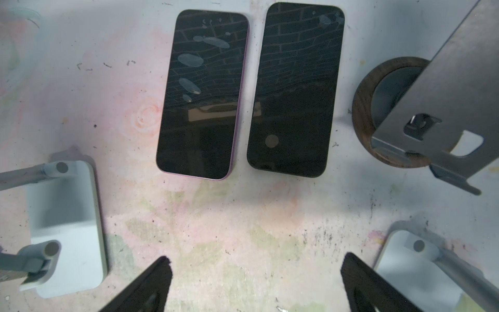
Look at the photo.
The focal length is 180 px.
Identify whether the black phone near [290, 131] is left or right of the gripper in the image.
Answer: Right
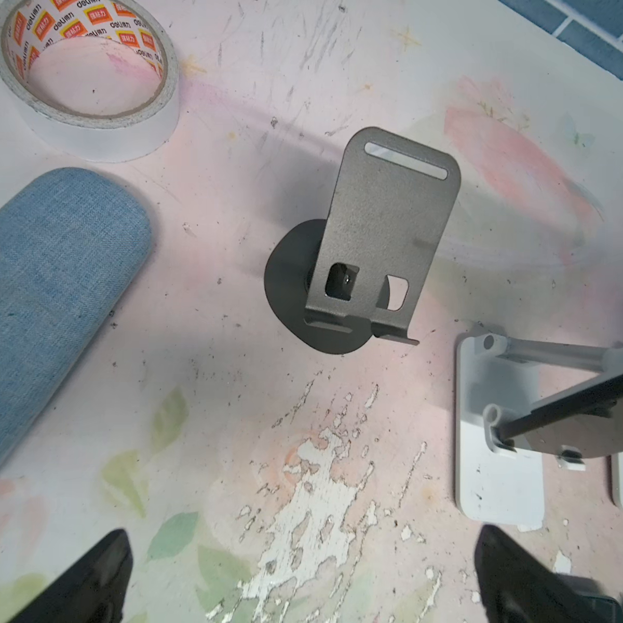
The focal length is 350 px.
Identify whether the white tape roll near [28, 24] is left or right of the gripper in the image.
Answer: Left
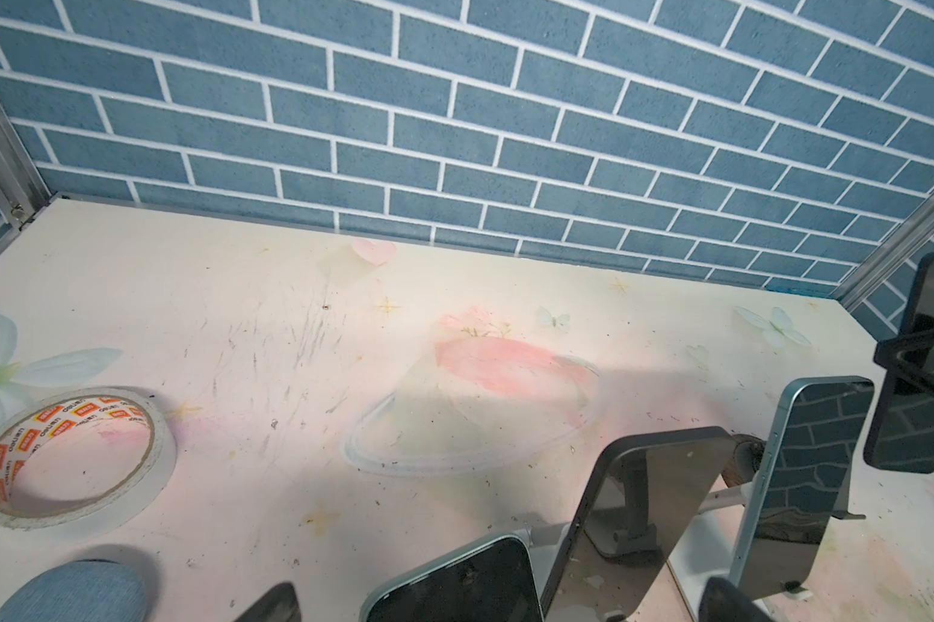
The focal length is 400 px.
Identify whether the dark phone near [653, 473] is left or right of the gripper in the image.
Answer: Right
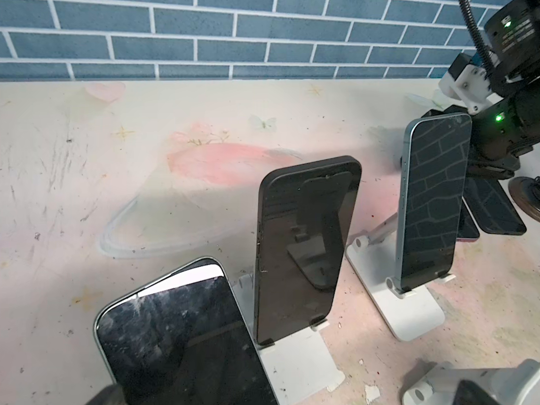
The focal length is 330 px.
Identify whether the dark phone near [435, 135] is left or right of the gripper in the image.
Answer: Right
